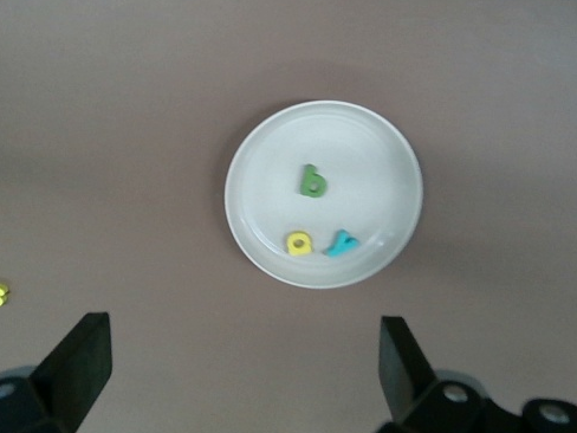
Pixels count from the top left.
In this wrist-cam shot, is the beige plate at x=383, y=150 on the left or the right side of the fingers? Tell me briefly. Confirmed: right.
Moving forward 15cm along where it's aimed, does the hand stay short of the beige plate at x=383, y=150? yes
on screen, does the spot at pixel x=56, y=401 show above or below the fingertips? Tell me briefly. In the photo, the spot at pixel x=56, y=401 is below the fingertips.
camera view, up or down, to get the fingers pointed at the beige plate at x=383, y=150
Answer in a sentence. Nudge it up.
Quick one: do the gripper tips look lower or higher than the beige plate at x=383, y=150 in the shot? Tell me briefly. The gripper tips are lower in the shot.
